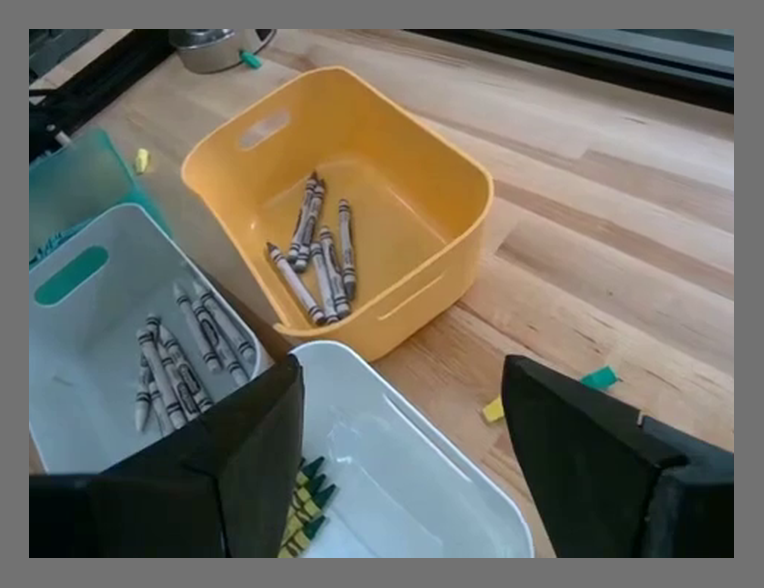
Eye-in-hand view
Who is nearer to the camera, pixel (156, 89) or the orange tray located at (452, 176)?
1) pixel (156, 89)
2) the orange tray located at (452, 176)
2
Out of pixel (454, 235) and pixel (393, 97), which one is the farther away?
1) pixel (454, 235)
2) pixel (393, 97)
2
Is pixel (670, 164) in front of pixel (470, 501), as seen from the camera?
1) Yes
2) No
2
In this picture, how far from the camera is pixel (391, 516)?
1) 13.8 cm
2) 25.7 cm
2
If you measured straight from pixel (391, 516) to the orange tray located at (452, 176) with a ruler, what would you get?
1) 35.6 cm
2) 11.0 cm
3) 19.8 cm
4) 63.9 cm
3
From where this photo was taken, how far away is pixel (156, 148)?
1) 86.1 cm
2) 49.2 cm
2
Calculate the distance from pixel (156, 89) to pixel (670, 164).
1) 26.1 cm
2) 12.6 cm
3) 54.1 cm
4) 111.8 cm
3
